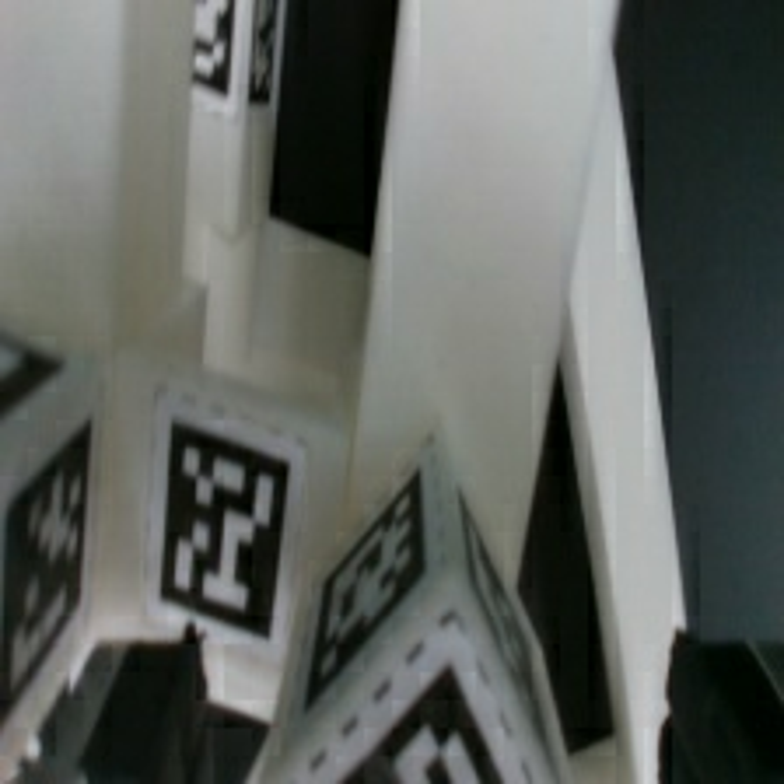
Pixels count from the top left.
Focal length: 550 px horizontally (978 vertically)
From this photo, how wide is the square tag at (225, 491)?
1.0 inches
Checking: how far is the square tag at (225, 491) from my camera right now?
3.8 inches
